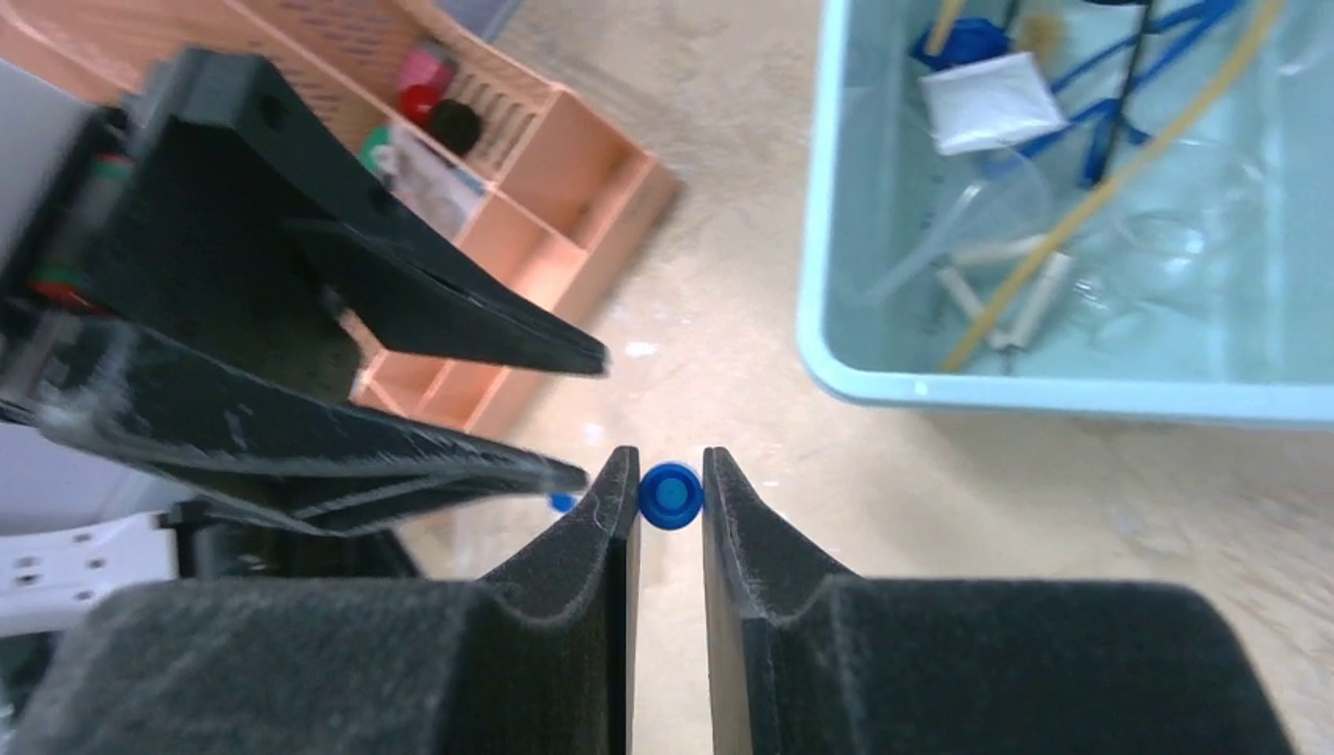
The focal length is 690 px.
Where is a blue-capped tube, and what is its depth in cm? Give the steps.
Pixel: (670, 494)
Edge pixels: (671, 463), (671, 530)
Apparent size = 530 − 463 = 67 px
Real size ≈ 1.3 cm
Distance = focal length × real size ÷ apparent size = 690 × 1.3 ÷ 67 = 13.4 cm
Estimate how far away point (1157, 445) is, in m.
0.355
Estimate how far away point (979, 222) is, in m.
0.362
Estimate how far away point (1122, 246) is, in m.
0.377
